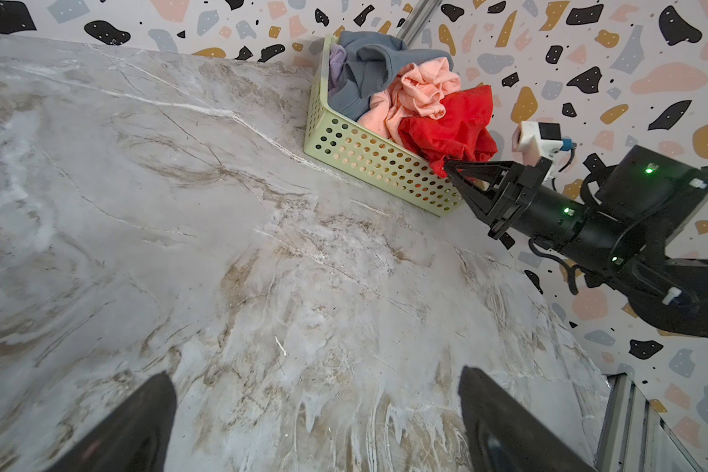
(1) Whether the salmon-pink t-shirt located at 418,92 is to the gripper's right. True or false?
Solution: True.
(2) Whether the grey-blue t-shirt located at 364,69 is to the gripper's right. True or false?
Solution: True.
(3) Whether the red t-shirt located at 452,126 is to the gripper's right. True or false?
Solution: True.
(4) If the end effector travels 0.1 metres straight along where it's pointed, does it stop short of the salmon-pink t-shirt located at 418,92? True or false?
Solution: True.
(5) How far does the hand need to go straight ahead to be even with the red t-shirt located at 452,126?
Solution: About 15.3 inches.
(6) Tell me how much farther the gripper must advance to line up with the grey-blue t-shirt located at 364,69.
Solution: About 15.3 inches.
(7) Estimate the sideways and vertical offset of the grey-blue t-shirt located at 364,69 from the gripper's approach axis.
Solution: Right by 2.6 inches / up by 2.3 inches.
